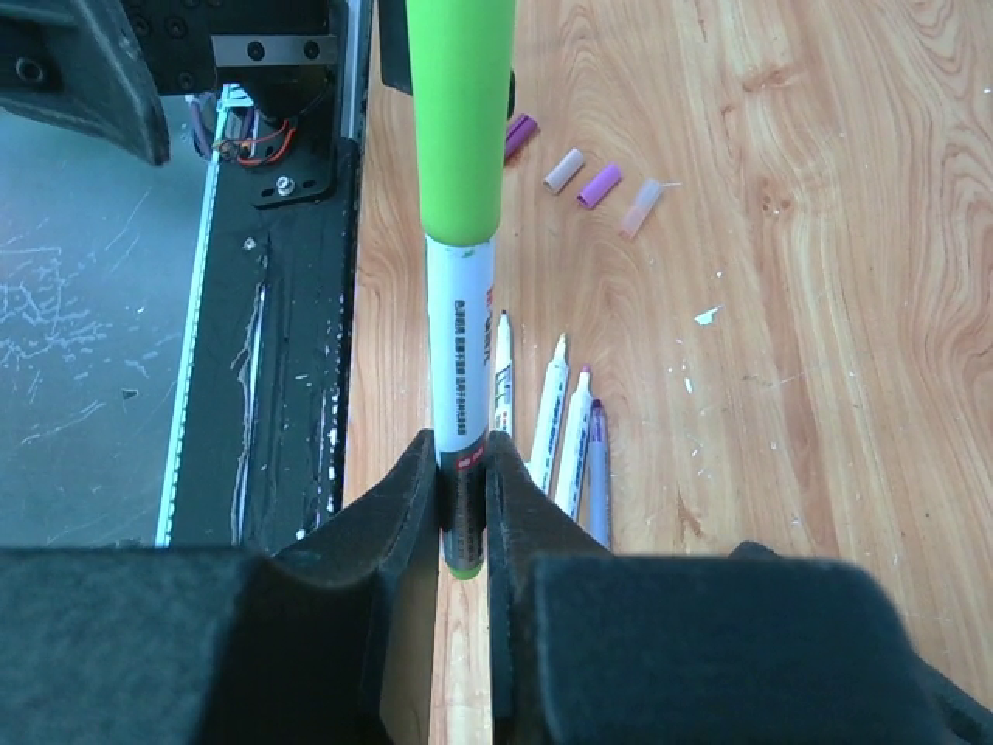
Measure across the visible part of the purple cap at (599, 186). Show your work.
Real size ≈ 3.3 cm
Opposite edges: (581, 204), (618, 168)
Size in the image = √((618 - 581)² + (204 - 168)²) = 52 px
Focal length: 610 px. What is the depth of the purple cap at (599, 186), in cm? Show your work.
Depth = focal length × real size / size in the image = 610 × 3.3 / 52 = 38.7 cm
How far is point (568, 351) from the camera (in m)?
0.364
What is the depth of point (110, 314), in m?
0.471
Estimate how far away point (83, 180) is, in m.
0.530
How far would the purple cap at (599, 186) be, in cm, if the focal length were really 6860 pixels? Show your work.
Depth = focal length × real size / size in the image = 6860 × 3.3 / 52 = 435.3 cm
